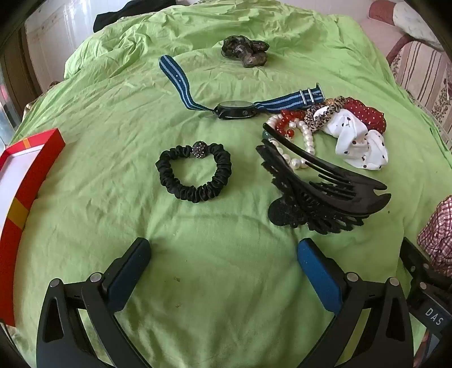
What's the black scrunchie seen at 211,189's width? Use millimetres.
I'd put it at 52 mm.
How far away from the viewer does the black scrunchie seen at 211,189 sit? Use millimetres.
Depth: 113 mm.
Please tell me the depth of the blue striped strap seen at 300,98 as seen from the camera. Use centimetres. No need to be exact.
Maybe 17 cm.
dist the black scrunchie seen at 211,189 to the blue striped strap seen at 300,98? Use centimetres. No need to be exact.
The distance is about 15 cm.
